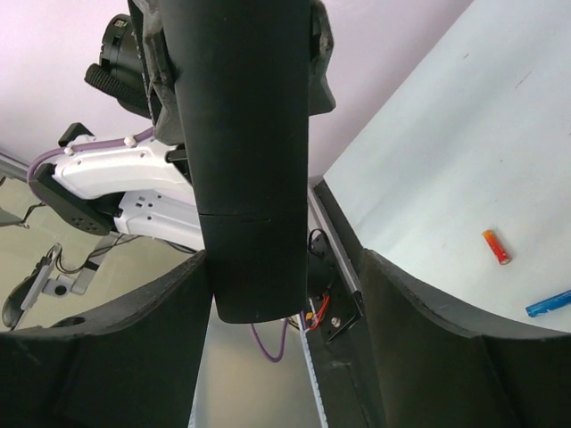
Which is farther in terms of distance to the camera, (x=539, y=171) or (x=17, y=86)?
(x=17, y=86)

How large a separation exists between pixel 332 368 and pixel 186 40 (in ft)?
1.55

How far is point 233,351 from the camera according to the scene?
28.64 inches

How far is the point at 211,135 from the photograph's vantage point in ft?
0.35

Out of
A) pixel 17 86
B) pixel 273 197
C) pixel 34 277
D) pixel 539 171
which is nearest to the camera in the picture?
pixel 273 197

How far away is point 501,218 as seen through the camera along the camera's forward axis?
386mm

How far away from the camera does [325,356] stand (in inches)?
19.77

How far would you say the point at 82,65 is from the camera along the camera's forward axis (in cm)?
61.4

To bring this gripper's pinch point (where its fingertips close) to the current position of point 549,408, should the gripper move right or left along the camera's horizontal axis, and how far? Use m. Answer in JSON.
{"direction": "right", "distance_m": 0.036}

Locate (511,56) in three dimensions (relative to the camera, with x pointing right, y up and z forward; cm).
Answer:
(31.3, 22.5, 48.5)

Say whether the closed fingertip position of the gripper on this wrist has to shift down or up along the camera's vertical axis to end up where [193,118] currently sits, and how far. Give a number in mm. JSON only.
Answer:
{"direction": "up", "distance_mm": 46}

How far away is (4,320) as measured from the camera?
0.76 metres

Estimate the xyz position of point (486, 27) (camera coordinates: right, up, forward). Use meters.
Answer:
(0.319, 0.306, 0.557)

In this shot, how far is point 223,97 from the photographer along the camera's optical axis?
101 millimetres

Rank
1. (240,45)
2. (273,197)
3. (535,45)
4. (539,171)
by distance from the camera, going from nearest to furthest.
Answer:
(240,45), (273,197), (539,171), (535,45)

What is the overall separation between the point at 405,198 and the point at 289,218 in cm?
44.0

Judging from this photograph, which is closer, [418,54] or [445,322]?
[445,322]

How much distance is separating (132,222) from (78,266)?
20.65 inches

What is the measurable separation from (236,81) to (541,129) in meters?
0.43

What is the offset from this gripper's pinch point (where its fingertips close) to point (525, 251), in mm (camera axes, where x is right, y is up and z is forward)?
(241, -19, 201)

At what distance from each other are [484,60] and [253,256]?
1.853 feet

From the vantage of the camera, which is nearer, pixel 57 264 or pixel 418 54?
pixel 418 54

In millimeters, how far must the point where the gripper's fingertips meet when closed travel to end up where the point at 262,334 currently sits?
561

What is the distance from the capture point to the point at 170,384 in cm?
9.5

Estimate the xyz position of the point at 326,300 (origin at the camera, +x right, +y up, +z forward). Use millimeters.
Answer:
(58, -130, 538)

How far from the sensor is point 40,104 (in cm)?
63.9

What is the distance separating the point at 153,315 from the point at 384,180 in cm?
54.7
